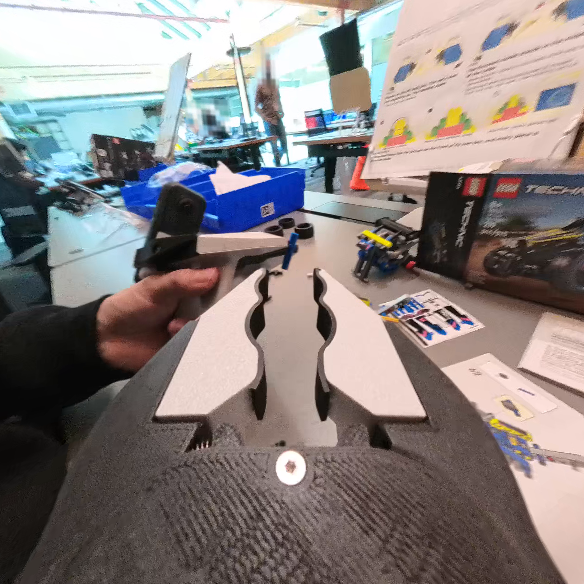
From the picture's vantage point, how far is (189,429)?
0.06 meters

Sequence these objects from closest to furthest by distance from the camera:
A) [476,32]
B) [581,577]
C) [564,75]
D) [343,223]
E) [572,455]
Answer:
[581,577] → [572,455] → [564,75] → [476,32] → [343,223]

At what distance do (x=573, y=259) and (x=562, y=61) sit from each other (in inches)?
9.81

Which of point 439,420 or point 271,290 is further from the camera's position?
point 271,290

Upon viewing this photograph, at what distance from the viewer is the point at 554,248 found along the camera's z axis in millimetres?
263

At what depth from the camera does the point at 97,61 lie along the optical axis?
14.594 feet

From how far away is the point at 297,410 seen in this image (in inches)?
8.97

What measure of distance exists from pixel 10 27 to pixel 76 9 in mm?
1012

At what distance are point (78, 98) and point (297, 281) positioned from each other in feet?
21.70

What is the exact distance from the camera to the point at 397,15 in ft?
16.20

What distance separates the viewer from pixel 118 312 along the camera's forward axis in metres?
0.20

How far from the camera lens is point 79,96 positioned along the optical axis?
4.52m

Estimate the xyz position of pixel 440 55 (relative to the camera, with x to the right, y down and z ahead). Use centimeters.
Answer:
(23.5, -37.4, 40.0)

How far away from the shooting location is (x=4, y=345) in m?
0.21

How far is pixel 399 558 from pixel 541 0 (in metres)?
0.57

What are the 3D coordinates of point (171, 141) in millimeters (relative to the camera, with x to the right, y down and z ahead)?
(-564, -699, 1170)

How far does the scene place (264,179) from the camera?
722 mm

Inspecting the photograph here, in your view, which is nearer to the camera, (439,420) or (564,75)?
(439,420)

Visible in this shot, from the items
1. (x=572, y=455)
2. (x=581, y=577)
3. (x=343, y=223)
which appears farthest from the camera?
(x=343, y=223)

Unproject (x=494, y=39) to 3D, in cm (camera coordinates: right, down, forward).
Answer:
(28.0, -35.0, 35.0)

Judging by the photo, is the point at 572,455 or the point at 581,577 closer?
the point at 581,577

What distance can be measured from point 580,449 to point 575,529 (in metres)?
0.05

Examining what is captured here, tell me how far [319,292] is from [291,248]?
4.6 cm
